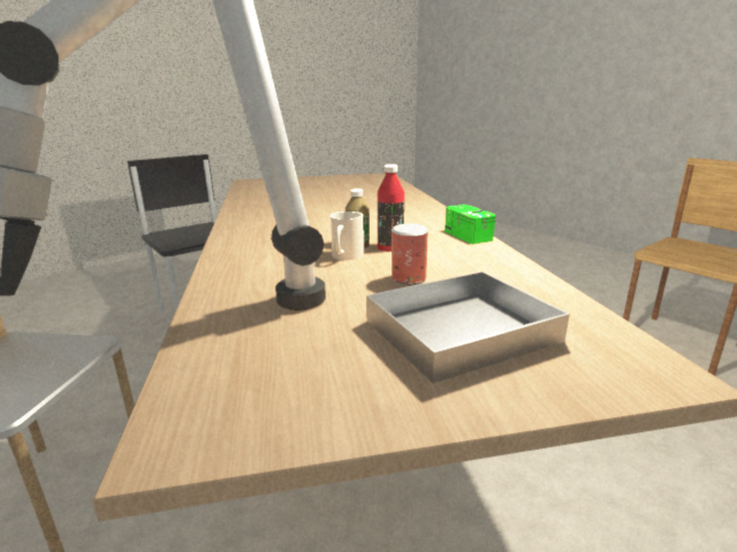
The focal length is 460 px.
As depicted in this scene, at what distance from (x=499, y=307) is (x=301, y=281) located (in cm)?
36.0

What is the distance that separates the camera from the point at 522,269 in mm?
1011

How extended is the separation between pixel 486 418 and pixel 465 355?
0.326ft

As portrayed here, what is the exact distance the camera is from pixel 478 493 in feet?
4.645

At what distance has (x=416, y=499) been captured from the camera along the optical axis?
4.590 ft

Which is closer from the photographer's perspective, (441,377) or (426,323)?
(441,377)

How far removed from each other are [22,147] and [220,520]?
1.160 m

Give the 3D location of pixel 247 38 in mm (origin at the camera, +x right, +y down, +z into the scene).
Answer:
(-174, -341, 659)

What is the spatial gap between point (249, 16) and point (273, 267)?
52.7 centimetres

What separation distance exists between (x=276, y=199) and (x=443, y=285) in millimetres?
333

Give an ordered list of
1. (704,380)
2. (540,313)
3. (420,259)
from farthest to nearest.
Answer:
(420,259) → (540,313) → (704,380)

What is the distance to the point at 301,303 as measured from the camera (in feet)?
2.708

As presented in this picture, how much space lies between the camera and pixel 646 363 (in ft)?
2.151

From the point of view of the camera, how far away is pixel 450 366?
62.3 centimetres

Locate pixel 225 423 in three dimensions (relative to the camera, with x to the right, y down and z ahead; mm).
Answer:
(-171, 177, 548)

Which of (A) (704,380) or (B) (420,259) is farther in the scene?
(B) (420,259)

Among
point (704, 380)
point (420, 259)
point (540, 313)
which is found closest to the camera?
point (704, 380)

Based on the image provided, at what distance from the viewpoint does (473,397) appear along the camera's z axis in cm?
58.9

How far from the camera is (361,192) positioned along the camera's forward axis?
1.130 meters

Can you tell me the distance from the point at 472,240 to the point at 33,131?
916 mm

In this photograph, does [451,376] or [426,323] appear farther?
[426,323]

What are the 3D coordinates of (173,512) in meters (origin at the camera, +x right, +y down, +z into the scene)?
(-0.581, 0.705, 1.368)

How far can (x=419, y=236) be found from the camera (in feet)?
2.962
